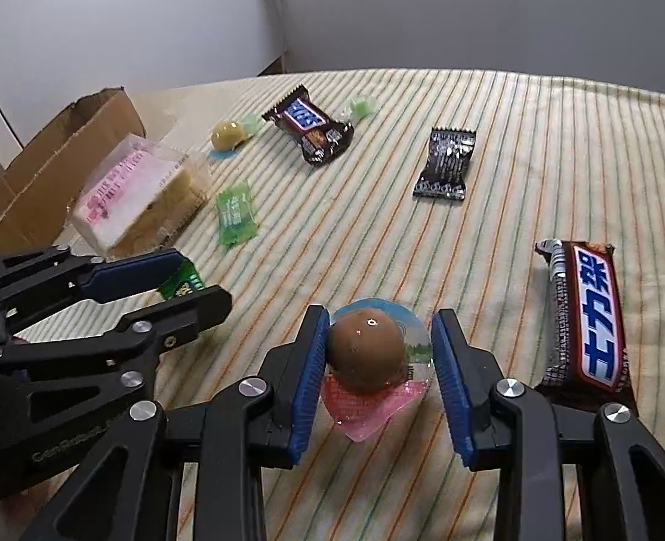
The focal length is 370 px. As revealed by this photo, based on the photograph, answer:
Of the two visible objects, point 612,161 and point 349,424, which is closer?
point 349,424

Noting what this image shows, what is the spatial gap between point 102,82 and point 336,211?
465 millimetres

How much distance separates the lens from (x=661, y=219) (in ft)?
0.430

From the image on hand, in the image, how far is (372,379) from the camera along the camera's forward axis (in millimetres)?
107

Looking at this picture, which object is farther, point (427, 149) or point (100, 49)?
point (100, 49)

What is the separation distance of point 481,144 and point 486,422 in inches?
6.98

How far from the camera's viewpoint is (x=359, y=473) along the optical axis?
116mm

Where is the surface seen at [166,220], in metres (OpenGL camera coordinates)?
(-0.104, 0.028, -0.211)

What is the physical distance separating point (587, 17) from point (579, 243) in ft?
2.026

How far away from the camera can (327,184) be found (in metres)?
0.214

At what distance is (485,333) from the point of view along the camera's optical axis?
0.135 meters

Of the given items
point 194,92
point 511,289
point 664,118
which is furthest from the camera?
point 194,92

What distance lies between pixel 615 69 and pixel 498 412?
743 millimetres

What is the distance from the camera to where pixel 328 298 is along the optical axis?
0.166 meters

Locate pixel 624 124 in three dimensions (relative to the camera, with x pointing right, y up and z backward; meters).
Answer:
(0.193, 0.092, -0.173)

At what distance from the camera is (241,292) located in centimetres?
18.2

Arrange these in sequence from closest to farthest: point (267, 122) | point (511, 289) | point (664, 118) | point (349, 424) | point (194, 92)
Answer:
point (349, 424), point (511, 289), point (664, 118), point (267, 122), point (194, 92)

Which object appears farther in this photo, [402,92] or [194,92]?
[194,92]

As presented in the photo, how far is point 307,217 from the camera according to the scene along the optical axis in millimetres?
201

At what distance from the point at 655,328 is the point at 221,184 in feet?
0.865

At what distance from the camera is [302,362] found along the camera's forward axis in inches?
3.55

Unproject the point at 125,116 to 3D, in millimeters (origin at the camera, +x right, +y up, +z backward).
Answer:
(-216, 146, -309)

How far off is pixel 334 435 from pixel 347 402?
2.6cm
